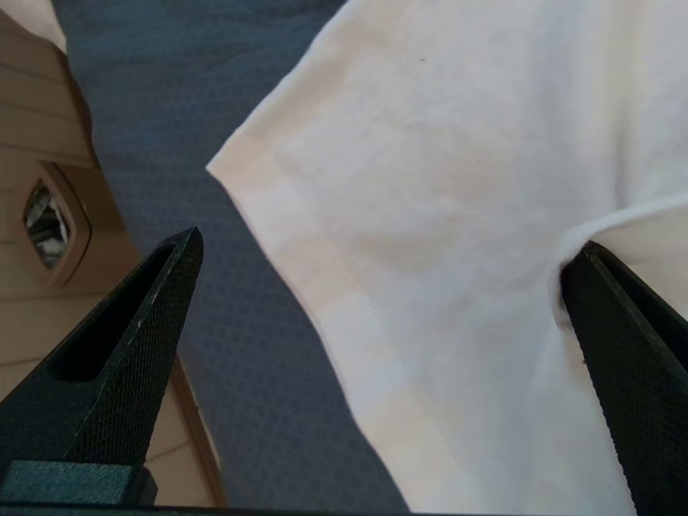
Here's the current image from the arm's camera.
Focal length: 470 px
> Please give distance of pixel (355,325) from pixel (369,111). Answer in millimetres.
79 mm
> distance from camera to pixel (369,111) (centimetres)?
17.3 cm
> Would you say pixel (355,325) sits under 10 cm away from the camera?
No
